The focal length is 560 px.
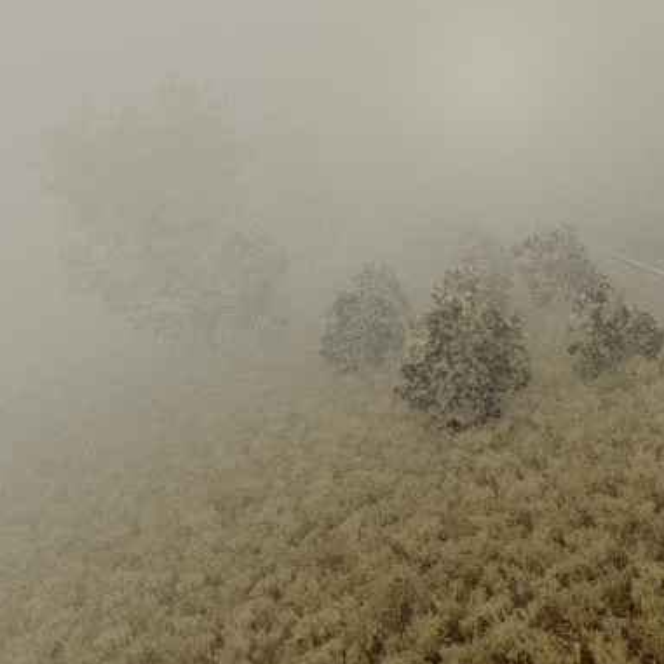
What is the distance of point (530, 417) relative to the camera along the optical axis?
586 inches

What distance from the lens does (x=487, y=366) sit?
15370 mm

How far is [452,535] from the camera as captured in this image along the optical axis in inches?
451

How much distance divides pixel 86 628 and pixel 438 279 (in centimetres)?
2932

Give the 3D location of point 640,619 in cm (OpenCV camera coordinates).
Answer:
(406, 369, 747)

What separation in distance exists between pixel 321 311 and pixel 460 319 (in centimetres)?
2921

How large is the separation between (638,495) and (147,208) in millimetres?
28188

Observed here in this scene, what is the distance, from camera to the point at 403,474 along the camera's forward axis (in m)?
14.8

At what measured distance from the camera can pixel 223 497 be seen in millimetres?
17567

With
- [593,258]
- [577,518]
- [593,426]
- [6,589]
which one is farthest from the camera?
[593,258]

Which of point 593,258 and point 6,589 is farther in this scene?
point 593,258

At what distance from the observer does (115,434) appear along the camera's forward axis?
27.4 metres

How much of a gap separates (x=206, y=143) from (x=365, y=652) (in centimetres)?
3301

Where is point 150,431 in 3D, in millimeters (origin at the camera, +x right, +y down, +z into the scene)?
(-7621, 4025, 26360)

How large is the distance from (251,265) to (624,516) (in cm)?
2882

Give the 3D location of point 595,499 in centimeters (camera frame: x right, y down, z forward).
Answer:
(511, 316, 1079)

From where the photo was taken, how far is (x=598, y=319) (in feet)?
49.2

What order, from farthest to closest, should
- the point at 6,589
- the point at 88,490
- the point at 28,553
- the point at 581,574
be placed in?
the point at 88,490, the point at 28,553, the point at 6,589, the point at 581,574

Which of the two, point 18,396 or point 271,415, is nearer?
point 271,415

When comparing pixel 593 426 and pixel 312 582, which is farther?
pixel 593 426

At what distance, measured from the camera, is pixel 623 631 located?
8174 mm

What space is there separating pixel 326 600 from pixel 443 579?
212 cm
